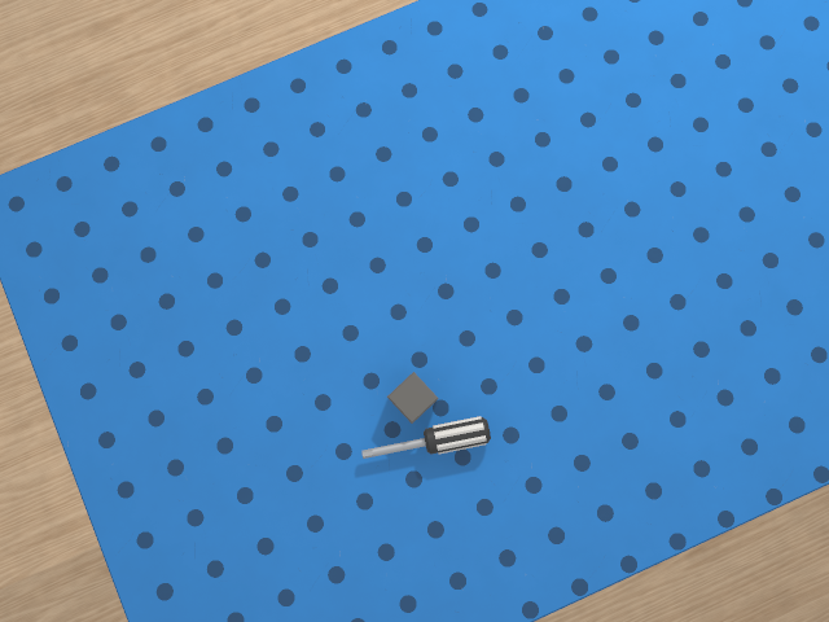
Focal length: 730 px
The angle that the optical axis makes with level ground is 83 degrees.
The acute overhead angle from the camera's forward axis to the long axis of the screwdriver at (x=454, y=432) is 81 degrees.
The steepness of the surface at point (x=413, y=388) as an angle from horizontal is 0 degrees.
